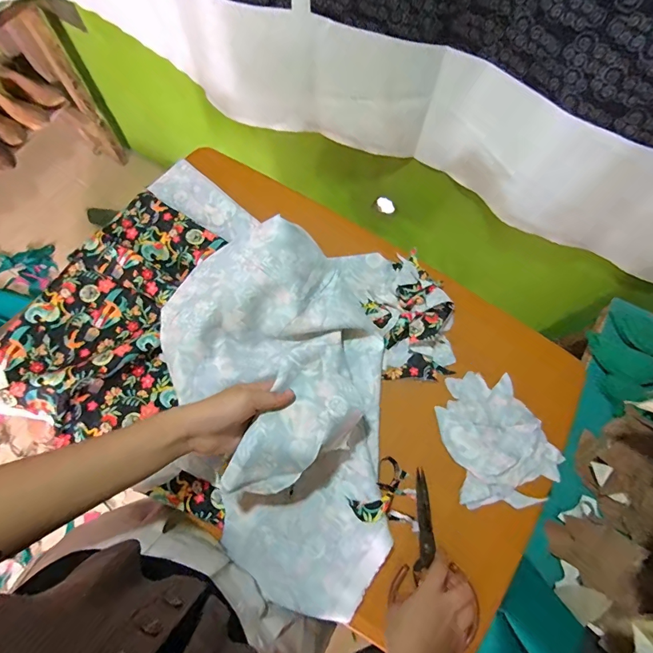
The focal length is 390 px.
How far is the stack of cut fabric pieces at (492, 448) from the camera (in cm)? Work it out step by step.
Edges: (474, 372), (474, 509)
True size ~ 19.1 cm
Size in the image = 509 - 372 = 137 px
Distance = focal length * true size / size in the image = 390 * 19.1 / 137 = 54.4 cm
